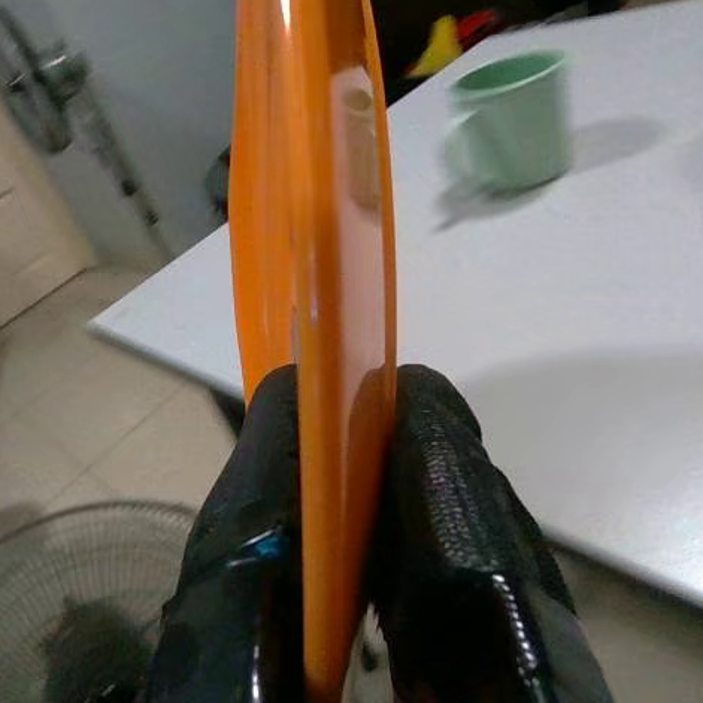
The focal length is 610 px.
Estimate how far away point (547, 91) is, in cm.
41.0
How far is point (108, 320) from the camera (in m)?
0.532
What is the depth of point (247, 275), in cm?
18.4
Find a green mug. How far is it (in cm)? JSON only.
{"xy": [511, 117], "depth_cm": 41.1}
